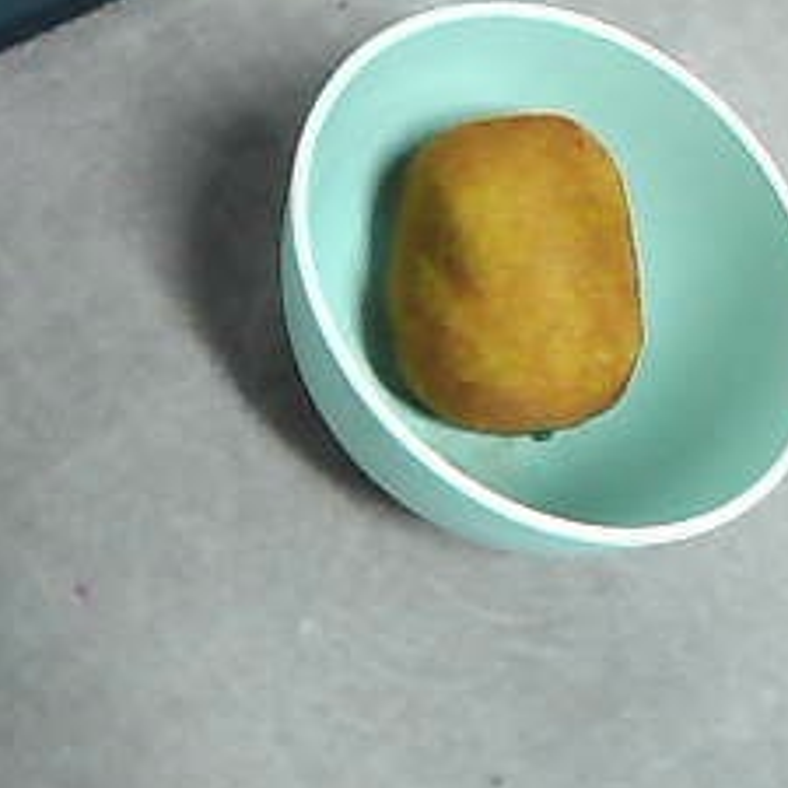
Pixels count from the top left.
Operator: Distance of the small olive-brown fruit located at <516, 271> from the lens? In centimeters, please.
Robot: 32.4 cm
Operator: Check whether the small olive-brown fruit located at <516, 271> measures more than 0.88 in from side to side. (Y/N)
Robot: Y
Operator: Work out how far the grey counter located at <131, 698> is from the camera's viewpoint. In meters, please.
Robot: 0.307 m
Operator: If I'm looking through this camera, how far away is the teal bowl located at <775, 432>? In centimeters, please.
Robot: 33.8 cm
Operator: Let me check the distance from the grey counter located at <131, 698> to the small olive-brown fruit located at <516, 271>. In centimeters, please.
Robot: 11.4 cm
